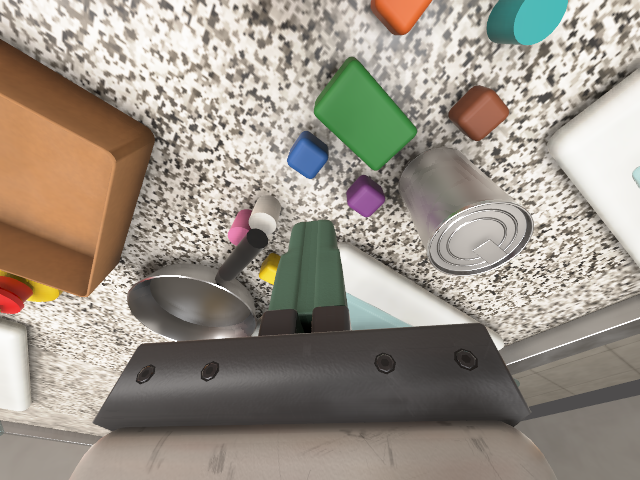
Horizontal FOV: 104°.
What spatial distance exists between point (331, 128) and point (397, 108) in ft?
0.16

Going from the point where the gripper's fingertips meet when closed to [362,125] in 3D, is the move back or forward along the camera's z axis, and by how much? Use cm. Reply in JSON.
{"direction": "forward", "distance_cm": 5.4}

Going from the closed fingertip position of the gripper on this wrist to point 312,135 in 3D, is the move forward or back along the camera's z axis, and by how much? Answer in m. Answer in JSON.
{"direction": "forward", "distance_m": 0.088}

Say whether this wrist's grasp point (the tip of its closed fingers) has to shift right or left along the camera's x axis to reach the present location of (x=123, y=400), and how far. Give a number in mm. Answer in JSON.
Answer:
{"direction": "left", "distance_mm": 47}

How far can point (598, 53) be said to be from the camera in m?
0.19

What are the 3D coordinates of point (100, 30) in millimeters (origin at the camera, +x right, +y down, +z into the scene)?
(-163, -156, 184)

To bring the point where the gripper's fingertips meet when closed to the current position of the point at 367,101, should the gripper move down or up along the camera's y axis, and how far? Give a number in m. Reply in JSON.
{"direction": "up", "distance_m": 0.102}

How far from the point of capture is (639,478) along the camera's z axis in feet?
8.12

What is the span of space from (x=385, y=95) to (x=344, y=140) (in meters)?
0.04

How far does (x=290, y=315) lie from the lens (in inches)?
3.05

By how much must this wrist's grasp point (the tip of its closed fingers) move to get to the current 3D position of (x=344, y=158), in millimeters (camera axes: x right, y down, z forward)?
(25, -84, 111)

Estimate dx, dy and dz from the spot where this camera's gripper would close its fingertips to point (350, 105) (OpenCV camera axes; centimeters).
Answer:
(2.3, -10.1, 4.5)

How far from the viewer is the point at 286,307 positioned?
0.267ft

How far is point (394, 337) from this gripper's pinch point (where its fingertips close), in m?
0.07

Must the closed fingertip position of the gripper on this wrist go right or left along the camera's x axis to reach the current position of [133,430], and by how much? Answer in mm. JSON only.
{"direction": "left", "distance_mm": 42}

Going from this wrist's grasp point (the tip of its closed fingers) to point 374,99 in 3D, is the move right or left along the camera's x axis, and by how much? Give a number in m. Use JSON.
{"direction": "right", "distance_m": 0.039}

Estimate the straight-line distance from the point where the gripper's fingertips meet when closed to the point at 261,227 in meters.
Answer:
0.14

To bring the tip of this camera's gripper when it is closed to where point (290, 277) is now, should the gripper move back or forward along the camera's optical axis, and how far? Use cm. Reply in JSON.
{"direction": "back", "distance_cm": 4.0}

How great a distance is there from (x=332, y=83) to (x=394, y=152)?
69 millimetres

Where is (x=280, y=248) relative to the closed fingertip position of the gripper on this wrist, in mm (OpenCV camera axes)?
(-50, 6, 188)
